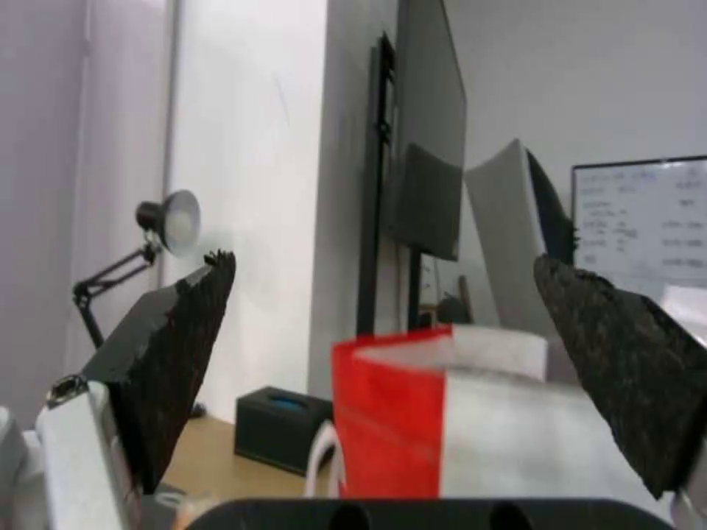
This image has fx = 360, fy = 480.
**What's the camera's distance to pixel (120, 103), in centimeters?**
around 114.4 cm

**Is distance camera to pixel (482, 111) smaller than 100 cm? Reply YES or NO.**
NO

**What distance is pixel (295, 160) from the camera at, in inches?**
around 35.3 in

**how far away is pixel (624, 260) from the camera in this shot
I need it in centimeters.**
around 221.9 cm

